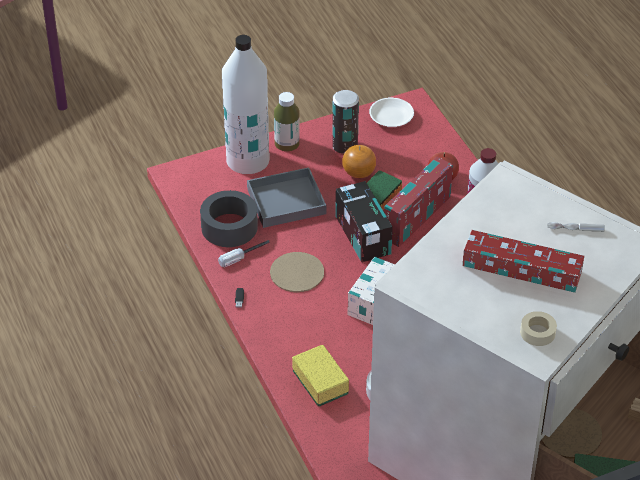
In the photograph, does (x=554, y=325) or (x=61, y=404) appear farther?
(x=61, y=404)

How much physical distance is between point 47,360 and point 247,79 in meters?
1.048

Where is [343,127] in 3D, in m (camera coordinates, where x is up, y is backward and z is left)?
(0.228, -3.340, -0.048)

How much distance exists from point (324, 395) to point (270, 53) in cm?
197.0

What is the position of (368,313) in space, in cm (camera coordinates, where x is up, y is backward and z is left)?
(-13.6, -304.6, -9.0)

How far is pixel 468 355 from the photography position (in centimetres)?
248.1

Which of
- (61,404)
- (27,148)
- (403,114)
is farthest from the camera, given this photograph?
(27,148)

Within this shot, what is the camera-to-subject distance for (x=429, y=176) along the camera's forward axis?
3217mm

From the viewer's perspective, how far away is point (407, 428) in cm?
270.3

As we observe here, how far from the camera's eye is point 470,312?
98.25 inches

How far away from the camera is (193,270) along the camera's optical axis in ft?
13.441

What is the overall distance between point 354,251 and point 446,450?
2.079ft

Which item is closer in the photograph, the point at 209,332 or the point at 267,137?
the point at 267,137

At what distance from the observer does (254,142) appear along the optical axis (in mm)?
3296

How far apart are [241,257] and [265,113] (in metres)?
0.305

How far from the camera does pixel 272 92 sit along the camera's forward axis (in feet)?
15.028

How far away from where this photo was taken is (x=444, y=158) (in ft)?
10.830
